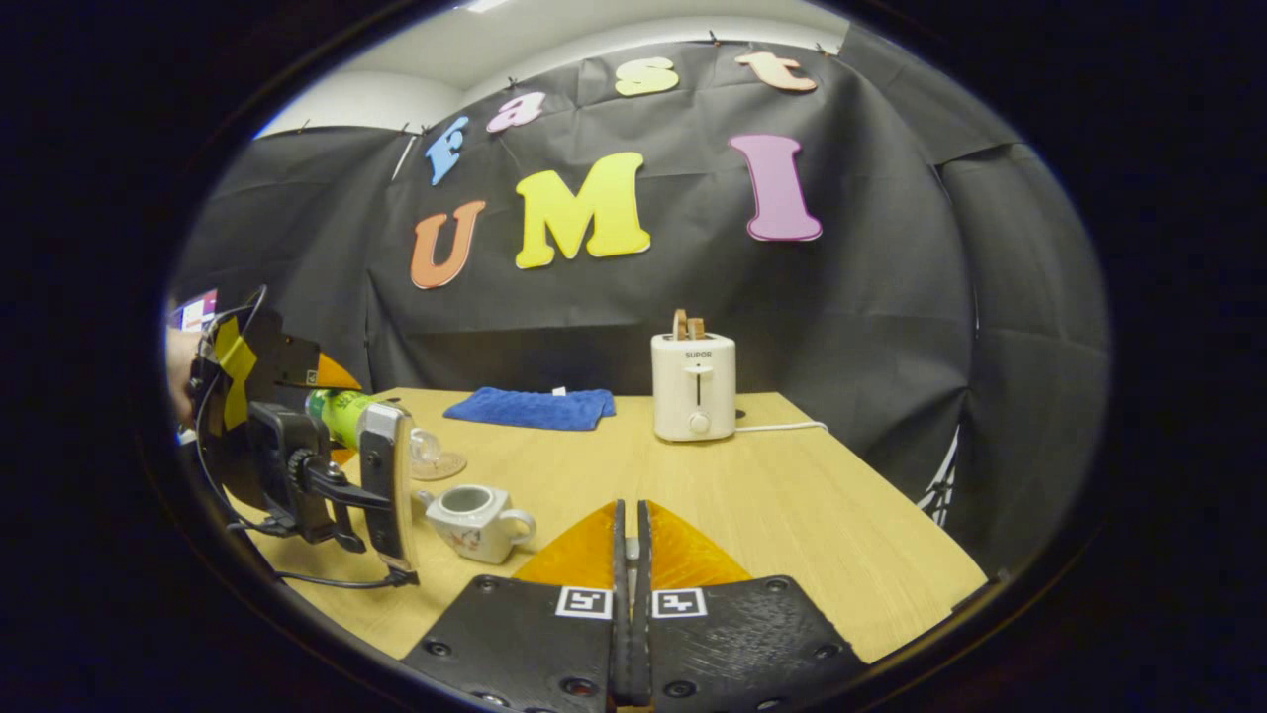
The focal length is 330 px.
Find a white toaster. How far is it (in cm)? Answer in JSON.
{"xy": [694, 399], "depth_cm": 45.7}
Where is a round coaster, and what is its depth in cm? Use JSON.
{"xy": [442, 463], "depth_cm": 39.3}
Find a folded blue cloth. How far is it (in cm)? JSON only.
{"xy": [530, 407], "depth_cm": 64.1}
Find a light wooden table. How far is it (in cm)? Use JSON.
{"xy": [792, 515], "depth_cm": 26.1}
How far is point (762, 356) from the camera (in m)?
0.67
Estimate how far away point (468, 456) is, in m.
0.44
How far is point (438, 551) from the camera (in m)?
0.21
